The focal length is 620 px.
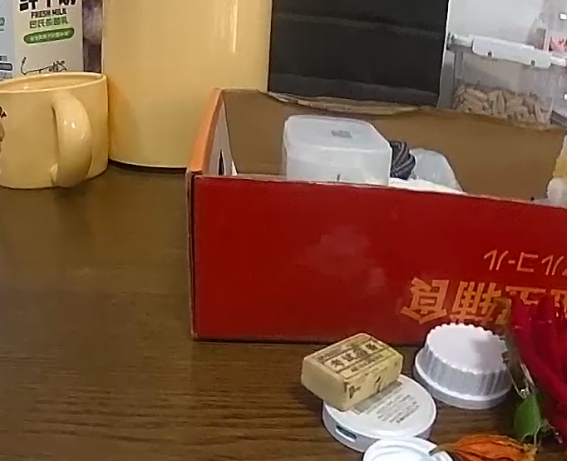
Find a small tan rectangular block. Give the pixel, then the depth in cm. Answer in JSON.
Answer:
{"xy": [354, 368], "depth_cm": 20.8}

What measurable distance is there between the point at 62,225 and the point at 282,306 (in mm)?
195

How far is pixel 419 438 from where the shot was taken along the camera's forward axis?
19.3 cm

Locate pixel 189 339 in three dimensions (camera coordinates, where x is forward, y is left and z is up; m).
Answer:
(0.259, 0.040, -0.045)

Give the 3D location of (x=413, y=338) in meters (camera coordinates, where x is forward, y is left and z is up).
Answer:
(0.259, -0.056, -0.045)

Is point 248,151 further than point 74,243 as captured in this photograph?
Yes

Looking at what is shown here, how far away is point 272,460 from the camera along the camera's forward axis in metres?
0.192

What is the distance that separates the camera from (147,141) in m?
0.481

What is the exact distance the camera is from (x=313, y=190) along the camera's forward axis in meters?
0.230

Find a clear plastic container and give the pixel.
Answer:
(332,147)

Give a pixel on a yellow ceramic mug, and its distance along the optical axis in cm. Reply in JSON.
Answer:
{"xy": [51, 131], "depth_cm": 42.4}

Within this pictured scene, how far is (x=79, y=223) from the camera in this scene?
38.2 centimetres

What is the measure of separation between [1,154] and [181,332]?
26.5cm

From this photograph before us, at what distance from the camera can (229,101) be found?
1.441ft

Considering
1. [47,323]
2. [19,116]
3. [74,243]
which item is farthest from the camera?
[19,116]

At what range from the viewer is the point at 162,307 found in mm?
286

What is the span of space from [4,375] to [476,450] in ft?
0.596

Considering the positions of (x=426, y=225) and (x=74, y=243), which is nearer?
(x=426, y=225)

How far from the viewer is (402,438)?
7.53 inches

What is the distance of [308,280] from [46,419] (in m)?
0.114
